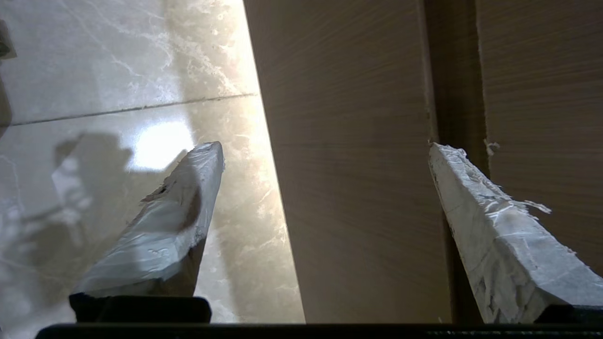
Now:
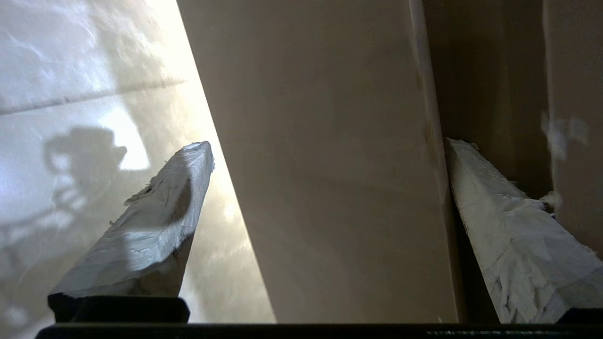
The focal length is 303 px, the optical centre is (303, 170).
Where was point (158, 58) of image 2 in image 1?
[217, 76]
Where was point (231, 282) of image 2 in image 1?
[258, 272]
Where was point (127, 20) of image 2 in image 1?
[196, 44]
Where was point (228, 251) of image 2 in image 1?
[258, 244]
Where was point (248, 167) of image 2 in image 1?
[300, 167]
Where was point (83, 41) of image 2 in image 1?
[162, 61]
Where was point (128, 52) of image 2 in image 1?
[194, 70]
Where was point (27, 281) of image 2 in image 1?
[99, 250]
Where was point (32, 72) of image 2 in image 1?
[123, 83]
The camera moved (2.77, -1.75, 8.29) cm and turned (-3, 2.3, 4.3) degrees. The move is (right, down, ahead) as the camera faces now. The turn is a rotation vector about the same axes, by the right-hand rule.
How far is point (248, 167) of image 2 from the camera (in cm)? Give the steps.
Same point in image 1: (300, 167)
Lens distortion: small
Corrected for the turn = (300, 167) rotated by (3, -2.3, -4.3) degrees = (287, 152)
Parallax in x = 287 - 248 = 39 px
Pixels from centre = 287 - 303 = -16 px
Depth = (focal length × move right - pixels from centre × move ahead) / parallax = (303 × 2.77 - (-16) × 8.29) / 39 = (839.31 - (-132.64)) / 39 = 971.95 / 39 = 24.9 cm
